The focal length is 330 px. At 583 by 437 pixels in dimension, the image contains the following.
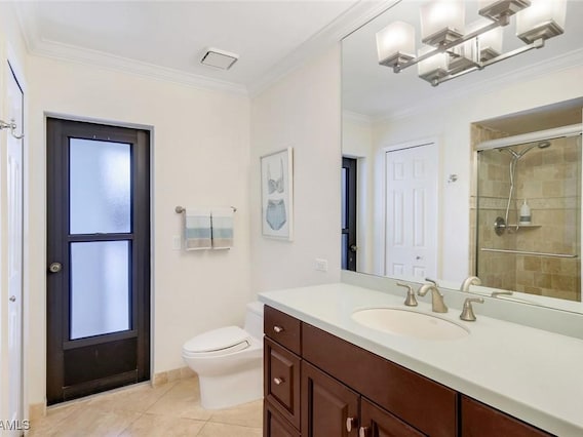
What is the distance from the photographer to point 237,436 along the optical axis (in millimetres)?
1981

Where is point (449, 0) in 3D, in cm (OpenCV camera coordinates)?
(67, -92, 142)

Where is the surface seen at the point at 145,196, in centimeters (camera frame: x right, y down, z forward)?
(-115, -17, 261)

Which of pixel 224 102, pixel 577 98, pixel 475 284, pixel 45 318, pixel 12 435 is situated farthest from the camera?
pixel 224 102

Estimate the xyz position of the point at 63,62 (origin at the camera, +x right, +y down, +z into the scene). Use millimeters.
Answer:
(-1536, -1052, 2224)

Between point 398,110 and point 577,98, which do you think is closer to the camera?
point 577,98

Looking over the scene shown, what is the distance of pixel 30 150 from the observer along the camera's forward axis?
2109 mm

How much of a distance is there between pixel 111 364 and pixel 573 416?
2757mm

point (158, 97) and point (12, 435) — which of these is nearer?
point (12, 435)

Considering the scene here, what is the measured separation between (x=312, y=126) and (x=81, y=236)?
1.81 meters

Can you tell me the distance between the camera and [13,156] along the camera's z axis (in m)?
1.73

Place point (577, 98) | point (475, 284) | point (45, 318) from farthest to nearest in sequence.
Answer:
point (45, 318) → point (475, 284) → point (577, 98)

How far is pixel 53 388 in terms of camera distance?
7.56 ft

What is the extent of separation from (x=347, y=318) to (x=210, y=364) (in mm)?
1269

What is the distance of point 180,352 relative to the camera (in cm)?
267

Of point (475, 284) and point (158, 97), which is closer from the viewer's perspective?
point (475, 284)

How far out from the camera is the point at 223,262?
2850 mm

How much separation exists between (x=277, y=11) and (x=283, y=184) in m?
1.09

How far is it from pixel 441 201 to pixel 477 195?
16 cm

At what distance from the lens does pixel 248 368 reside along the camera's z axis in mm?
2350

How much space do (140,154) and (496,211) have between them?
241cm

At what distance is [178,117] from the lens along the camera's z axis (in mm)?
2650

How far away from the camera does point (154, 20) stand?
1909mm
